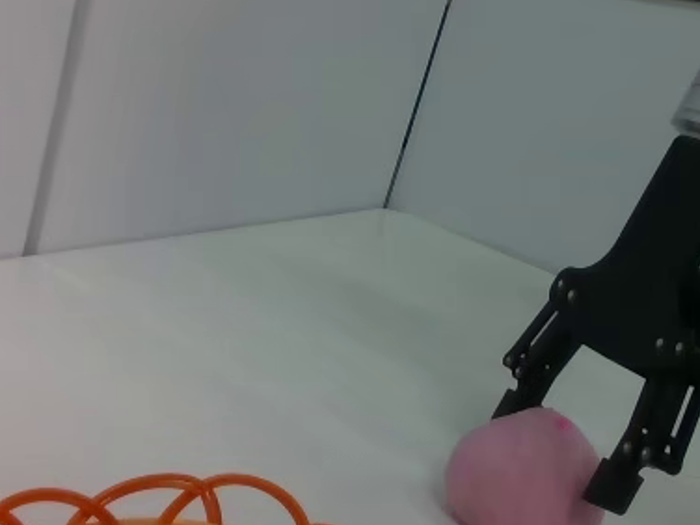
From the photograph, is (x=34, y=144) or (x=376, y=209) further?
(x=376, y=209)

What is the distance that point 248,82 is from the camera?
2.396 feet

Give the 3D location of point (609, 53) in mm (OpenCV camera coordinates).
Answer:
(208, -168, 899)

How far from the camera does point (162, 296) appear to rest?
0.617 m

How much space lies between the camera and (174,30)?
0.646 meters

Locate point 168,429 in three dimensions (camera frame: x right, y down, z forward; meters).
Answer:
(-0.074, 0.069, 0.472)

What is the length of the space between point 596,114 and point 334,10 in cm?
24.9

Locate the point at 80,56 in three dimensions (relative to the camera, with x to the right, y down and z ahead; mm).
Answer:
(-136, -105, 591)

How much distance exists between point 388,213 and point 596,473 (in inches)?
21.09

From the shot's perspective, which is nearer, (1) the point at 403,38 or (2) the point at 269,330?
(2) the point at 269,330

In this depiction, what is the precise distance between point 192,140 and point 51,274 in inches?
5.62

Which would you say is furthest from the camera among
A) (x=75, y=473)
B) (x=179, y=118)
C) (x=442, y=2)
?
(x=442, y=2)

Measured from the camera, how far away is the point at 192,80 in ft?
2.228

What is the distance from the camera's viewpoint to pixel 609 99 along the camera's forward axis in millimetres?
904

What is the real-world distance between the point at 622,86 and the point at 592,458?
1.671 ft

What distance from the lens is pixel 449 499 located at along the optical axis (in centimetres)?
47.1

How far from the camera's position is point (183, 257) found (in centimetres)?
68.7

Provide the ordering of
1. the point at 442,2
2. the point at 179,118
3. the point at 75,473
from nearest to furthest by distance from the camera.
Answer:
the point at 75,473 < the point at 179,118 < the point at 442,2

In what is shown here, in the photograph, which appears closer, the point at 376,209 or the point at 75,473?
the point at 75,473

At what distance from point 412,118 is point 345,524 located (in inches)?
22.74

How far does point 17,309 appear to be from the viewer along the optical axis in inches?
21.47

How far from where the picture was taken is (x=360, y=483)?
0.474m

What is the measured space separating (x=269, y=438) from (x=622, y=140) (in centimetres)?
51.5
